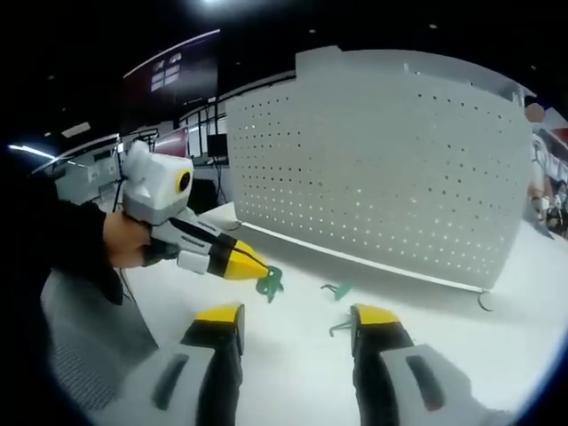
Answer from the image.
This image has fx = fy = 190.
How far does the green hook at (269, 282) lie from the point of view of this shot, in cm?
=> It's roughly 20.3 cm from the lens.
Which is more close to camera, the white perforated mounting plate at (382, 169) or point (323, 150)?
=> The white perforated mounting plate at (382, 169) is in front.
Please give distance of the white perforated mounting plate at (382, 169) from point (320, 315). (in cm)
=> They're about 25.9 cm apart.
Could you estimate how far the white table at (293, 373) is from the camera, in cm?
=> 17.0 cm, roughly.
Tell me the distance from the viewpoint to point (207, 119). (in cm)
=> Looks like 473.5 cm.
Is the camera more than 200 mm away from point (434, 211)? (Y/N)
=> Y
